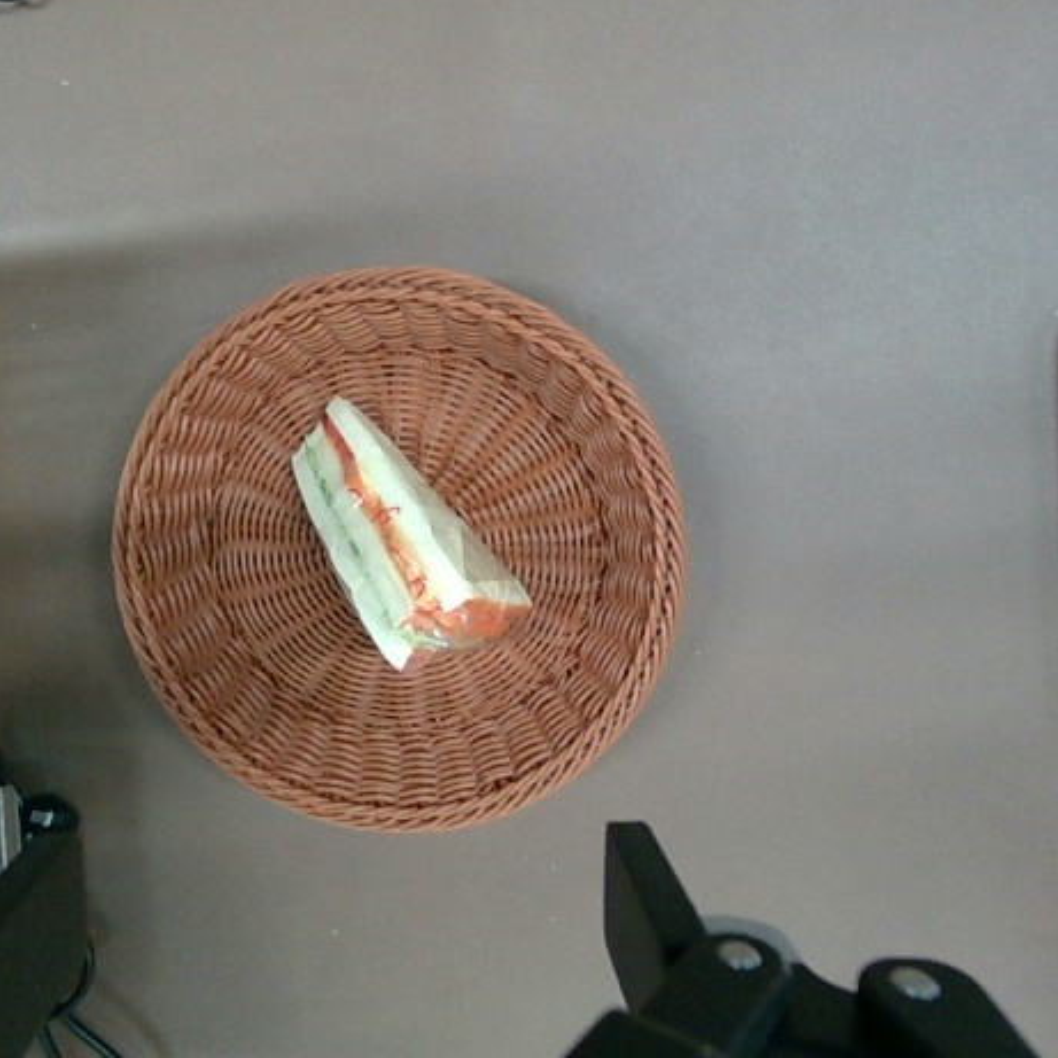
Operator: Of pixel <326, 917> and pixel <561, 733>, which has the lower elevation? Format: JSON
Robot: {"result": "pixel <326, 917>"}
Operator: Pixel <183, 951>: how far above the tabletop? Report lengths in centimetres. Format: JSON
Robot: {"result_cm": 0.0}
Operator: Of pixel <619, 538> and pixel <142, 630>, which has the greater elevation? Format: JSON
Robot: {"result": "pixel <142, 630>"}
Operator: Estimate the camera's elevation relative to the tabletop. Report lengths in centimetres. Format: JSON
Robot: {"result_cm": 49.9}
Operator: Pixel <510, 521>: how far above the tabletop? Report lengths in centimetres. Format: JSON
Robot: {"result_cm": 1.7}
